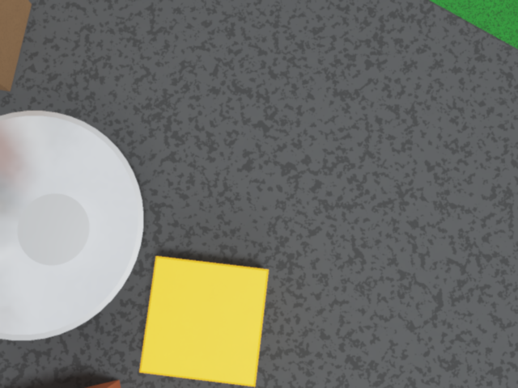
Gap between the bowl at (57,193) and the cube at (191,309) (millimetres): 9
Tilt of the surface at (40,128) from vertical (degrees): 41
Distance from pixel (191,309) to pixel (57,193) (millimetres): 96
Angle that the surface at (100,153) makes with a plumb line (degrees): 41
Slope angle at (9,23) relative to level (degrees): 90
